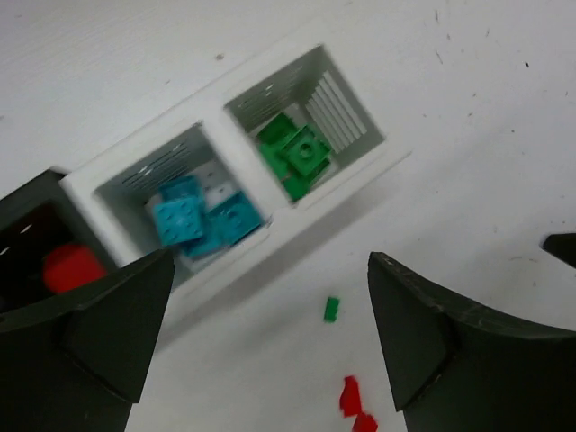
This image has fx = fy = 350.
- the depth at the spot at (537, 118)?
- 38.2 cm.
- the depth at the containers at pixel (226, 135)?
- 21.1 cm.
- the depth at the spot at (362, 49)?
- 35.8 cm.
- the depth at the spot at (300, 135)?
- 30.5 cm.
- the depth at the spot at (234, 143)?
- 21.1 cm.
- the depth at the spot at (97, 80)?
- 32.6 cm.
